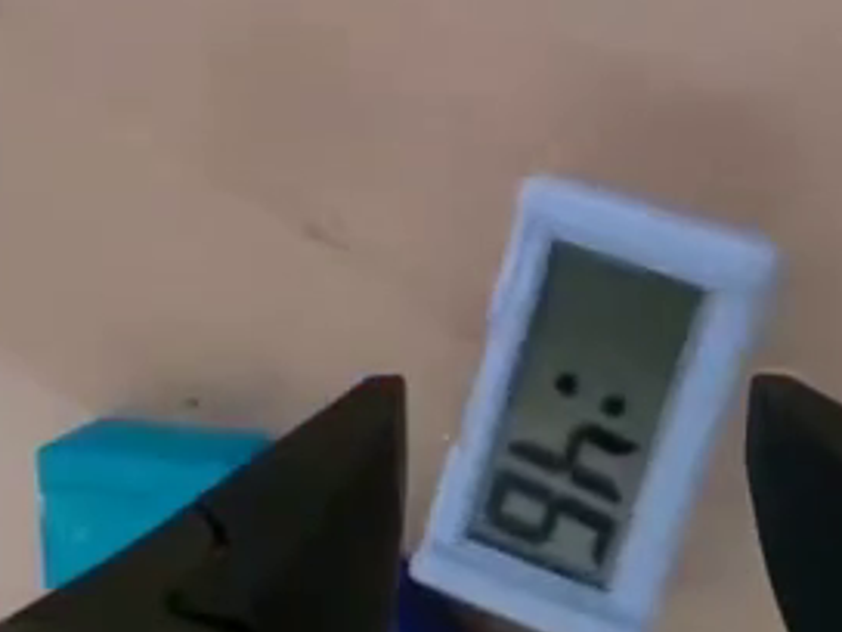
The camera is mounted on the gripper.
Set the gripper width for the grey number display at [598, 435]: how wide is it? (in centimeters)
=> 3.3 centimeters
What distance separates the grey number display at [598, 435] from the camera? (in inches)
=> 5.6 inches
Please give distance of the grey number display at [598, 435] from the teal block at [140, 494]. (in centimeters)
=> 7.3 centimeters
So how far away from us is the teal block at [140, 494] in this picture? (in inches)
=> 6.2 inches
